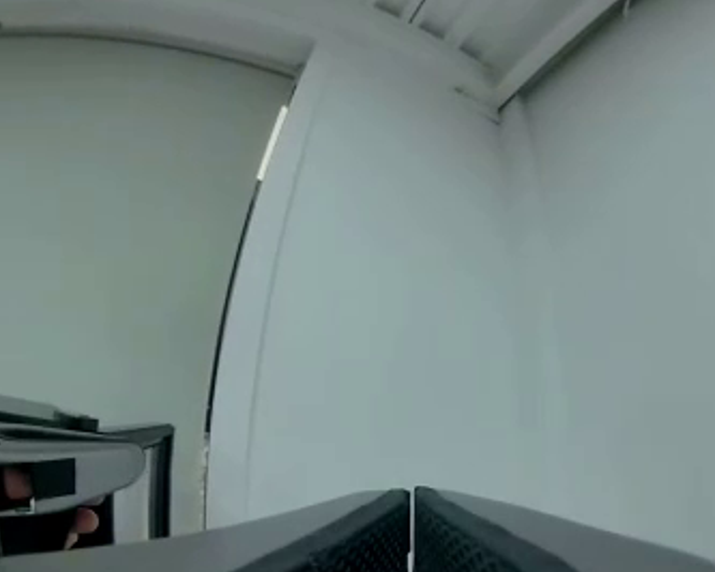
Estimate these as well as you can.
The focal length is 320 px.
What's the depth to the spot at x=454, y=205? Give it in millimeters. 1300
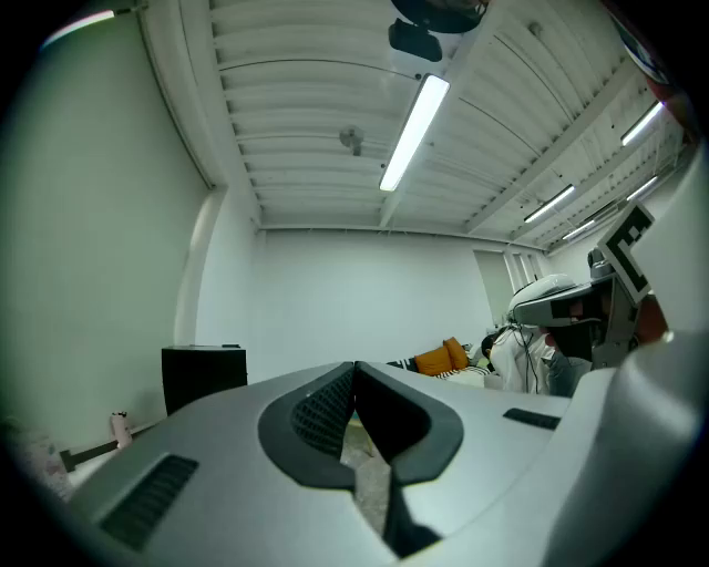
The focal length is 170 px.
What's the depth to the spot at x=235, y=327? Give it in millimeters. 1684
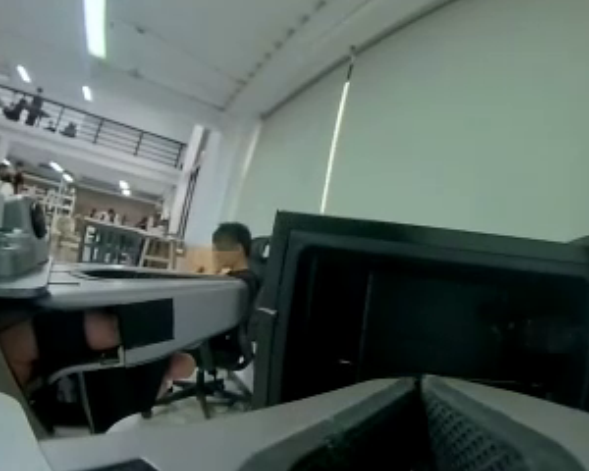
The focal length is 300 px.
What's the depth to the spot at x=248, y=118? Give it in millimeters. 3490
